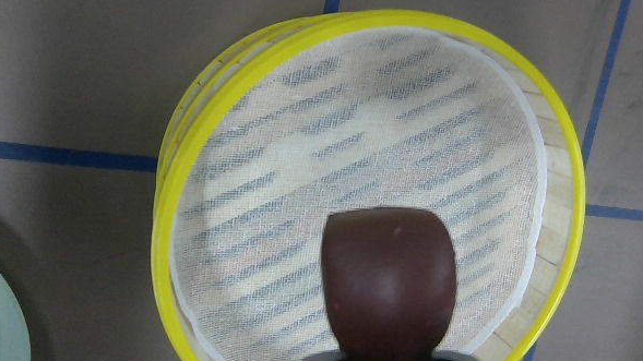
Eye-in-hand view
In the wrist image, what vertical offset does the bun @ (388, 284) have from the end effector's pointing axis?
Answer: 2.7 cm up.
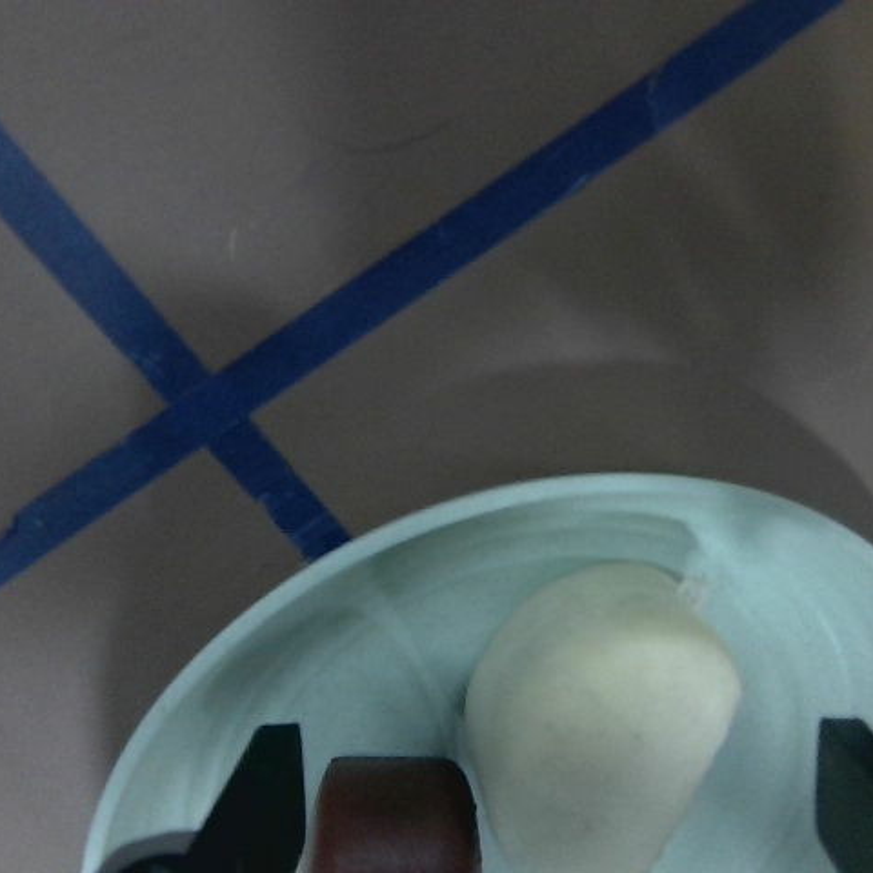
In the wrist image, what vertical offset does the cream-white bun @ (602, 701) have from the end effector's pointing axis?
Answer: 1.0 cm up.
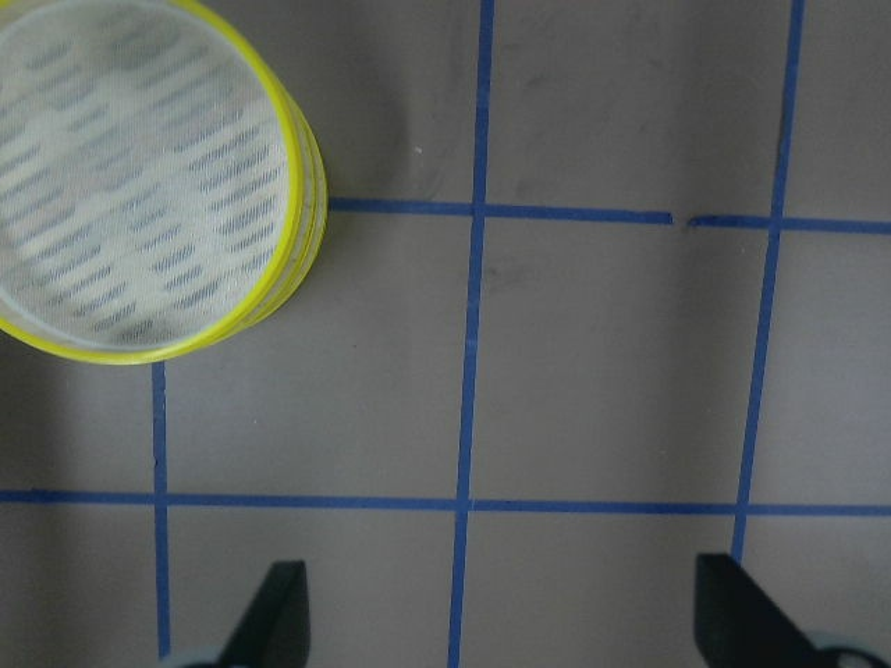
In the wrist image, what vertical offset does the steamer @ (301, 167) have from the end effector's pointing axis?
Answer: 13.4 cm up.
